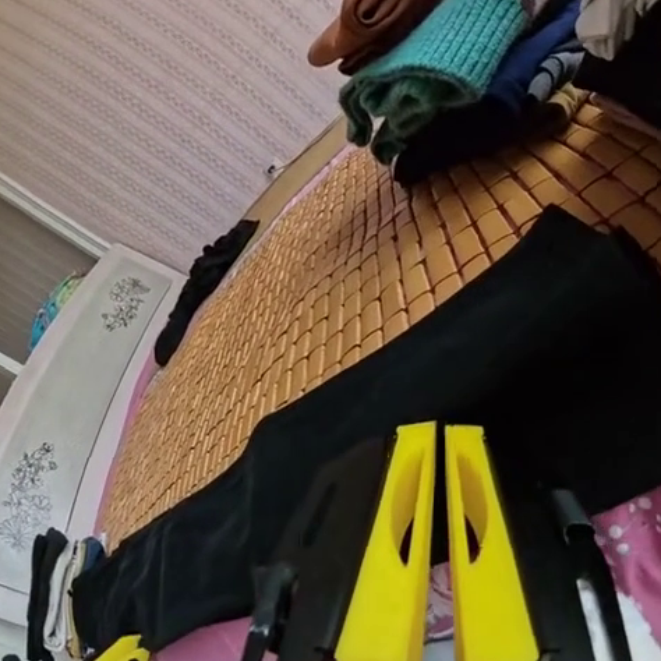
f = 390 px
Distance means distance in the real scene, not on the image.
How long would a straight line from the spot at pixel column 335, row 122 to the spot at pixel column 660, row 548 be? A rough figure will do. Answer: 186 cm.
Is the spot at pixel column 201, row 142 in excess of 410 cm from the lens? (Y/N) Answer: N.
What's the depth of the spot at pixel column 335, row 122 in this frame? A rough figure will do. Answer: 166 cm.
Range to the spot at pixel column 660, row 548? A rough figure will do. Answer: 10 cm.
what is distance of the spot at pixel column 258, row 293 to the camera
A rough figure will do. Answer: 72 cm.
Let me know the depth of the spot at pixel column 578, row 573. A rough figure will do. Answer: 5 cm.
